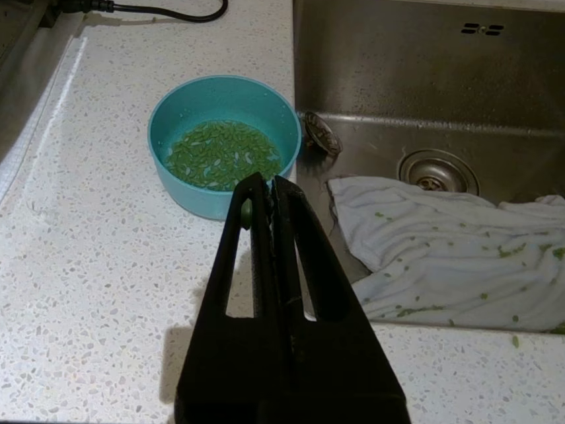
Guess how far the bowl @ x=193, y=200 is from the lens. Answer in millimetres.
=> Roughly 283mm.
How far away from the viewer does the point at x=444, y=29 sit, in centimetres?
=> 53.2cm, roughly.
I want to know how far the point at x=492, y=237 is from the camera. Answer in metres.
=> About 0.571m from the camera.
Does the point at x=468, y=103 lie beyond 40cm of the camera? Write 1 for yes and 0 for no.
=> 1
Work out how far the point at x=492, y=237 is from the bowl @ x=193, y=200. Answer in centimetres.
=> Estimated: 43.4cm.
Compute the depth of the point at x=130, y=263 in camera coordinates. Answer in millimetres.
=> 288mm or so.
